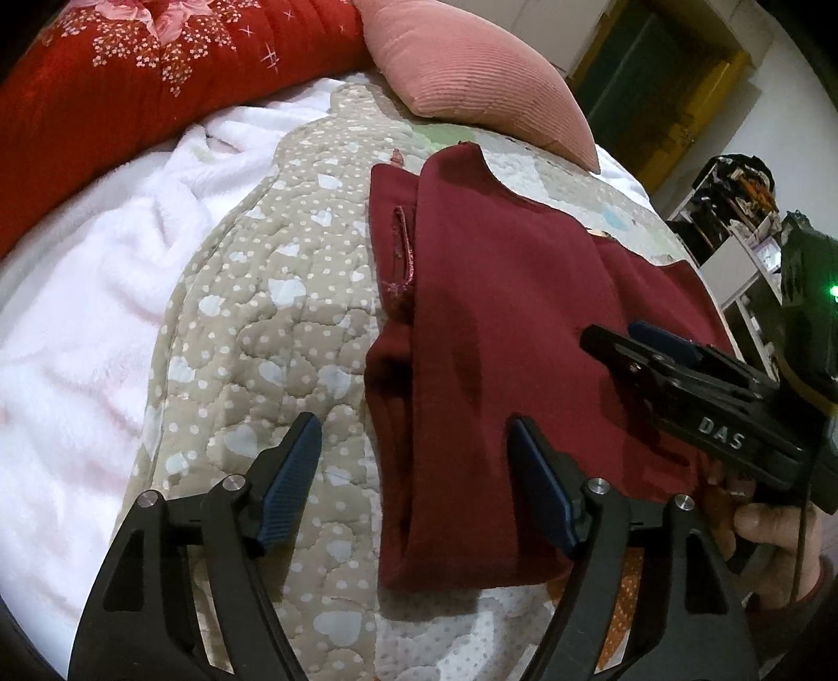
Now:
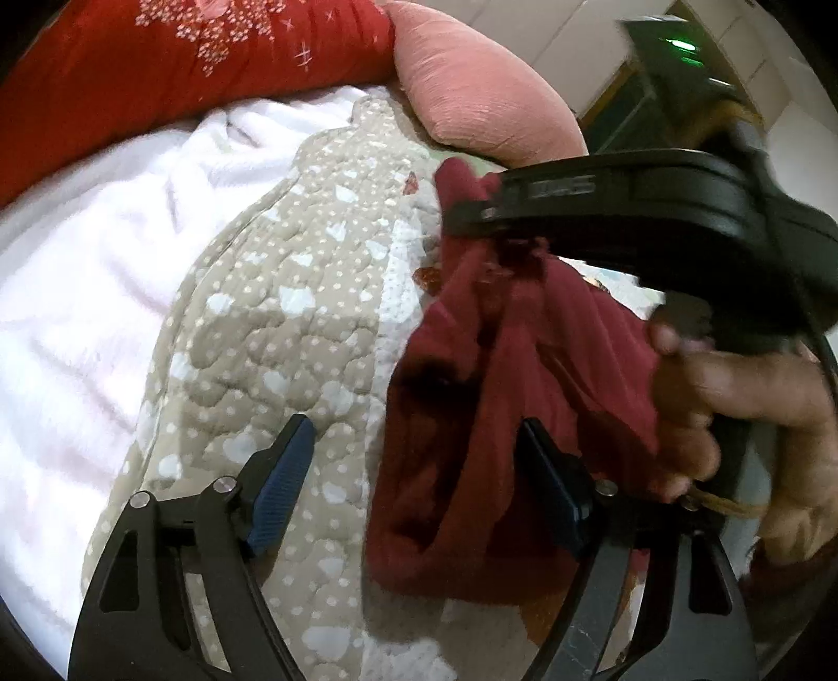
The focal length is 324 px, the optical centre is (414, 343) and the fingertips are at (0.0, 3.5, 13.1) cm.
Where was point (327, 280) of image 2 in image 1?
[316, 267]
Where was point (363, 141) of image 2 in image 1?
[343, 128]
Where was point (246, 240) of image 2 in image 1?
[232, 242]
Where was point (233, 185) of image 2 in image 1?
[217, 193]
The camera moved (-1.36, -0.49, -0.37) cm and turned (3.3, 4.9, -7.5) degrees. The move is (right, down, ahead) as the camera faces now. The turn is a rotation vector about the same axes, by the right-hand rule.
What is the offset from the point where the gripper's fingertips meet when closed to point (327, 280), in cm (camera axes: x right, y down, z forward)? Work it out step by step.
In image 1: (316, 267)
Lens distortion: small
Corrected for the turn = (316, 267) rotated by (-3.3, -4.9, 7.5) degrees = (296, 270)
Parallax in x = 296 - 327 = -31 px
Pixels from centre = 296 - 414 = -118 px
Depth = (focal length * move right - pixels from centre * move ahead) / parallax = (324 * (-1.36) - (-118) * (-0.37)) / (-31) = (-440.64 - 43.66) / (-31) = -484.3 / (-31) = 15.6 cm
Right of the camera: about -4.4 cm
Down from the camera: about -3.1 cm
Offset = (right, down, depth) - fingertips = (-4.4, -3.1, 15.6) - (0.0, 3.5, 13.1) = (-4.4, -6.6, 2.5) cm
Is that point where the fingertips would close? no
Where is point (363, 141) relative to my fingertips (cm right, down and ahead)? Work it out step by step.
In image 1: (343, 128)
Lens distortion: large, but it has little effect on this depth
Corrected for the turn = (343, 128) rotated by (-3.3, -4.9, 7.5) degrees = (344, 141)
Parallax in x = 344 - 363 = -19 px
Pixels from centre = 344 - 414 = -70 px
Depth = (focal length * move right - pixels from centre * move ahead) / parallax = (324 * (-1.36) - (-70) * (-0.37)) / (-19) = (-440.64 - 25.9) / (-19) = -466.54 / (-19) = 24.6 cm
Right of the camera: about -4.5 cm
Down from the camera: about -18.0 cm
Offset = (right, down, depth) - fingertips = (-4.5, -18.0, 24.6) - (0.0, 3.5, 13.1) = (-4.5, -21.5, 11.5) cm
Is that point where the fingertips would close? no
